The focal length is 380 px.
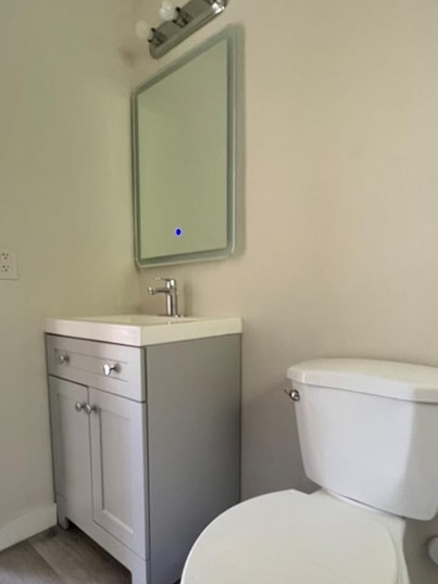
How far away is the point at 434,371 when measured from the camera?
90cm

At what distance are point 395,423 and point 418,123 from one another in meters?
0.73

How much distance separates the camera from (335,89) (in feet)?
3.81

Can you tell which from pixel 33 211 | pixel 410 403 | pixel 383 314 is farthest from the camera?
pixel 33 211

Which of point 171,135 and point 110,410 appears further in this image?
point 171,135

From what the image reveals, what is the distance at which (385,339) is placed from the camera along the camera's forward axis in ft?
3.42

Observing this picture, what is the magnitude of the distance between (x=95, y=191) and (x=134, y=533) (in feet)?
4.15

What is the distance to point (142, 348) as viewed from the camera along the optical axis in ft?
3.30

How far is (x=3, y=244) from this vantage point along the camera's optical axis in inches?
51.3

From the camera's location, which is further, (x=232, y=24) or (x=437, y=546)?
(x=232, y=24)

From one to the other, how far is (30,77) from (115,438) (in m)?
1.29

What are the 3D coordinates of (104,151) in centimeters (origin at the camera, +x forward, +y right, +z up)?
(161, -48, 57)

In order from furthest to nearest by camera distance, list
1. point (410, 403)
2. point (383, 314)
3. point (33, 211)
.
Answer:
point (33, 211), point (383, 314), point (410, 403)

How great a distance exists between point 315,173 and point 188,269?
585 mm

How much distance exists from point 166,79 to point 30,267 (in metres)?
0.90

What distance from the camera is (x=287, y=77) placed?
1261 mm

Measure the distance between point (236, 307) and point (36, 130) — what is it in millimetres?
964

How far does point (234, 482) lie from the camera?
1307 millimetres

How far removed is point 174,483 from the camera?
42.6 inches

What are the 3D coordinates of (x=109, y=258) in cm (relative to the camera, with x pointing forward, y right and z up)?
(161, -47, 13)

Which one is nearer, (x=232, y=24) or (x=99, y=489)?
(x=99, y=489)

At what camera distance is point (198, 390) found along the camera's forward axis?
1167 millimetres

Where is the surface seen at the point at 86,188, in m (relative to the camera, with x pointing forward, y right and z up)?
(1.54, -0.53, 0.40)
